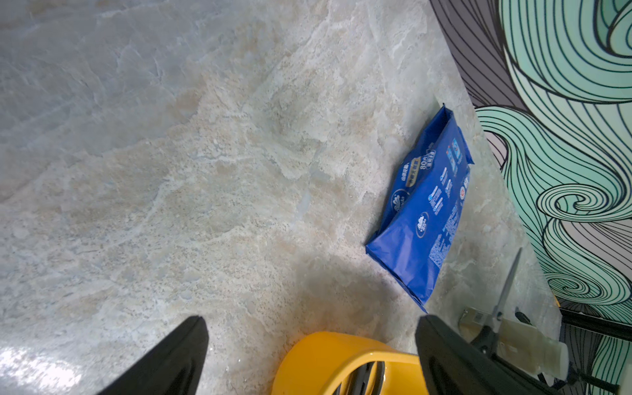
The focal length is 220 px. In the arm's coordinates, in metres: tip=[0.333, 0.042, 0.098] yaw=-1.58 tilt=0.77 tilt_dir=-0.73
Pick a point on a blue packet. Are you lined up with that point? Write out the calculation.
Blue packet: at (409, 244)
Where the gripper would land if lowered straight down: (249, 279)
Offset right in the image ≈ 0.167 m
Offset up in the image ≈ 0.018 m
Image right, in the arm's axes = (cos(yaw), sin(yaw)) = (cos(-1.58), sin(-1.58)) = (-0.009, -1.000)
Image up, in the arm's axes = (-sin(yaw), cos(yaw)) = (1.000, -0.009)
Move = offset right × image right + offset up × image up = 0.167 × (-0.009, -1.000) + 0.018 × (1.000, -0.009) = (0.016, -0.167) m
Goal = tip + move = (0.333, 0.042) + (0.016, -0.167) = (0.349, -0.125) m
Length of the move = √(0.016² + (-0.167)²) = 0.168 m
Lined up (within 0.02 m)? 0.168 ≥ 0.02, so no
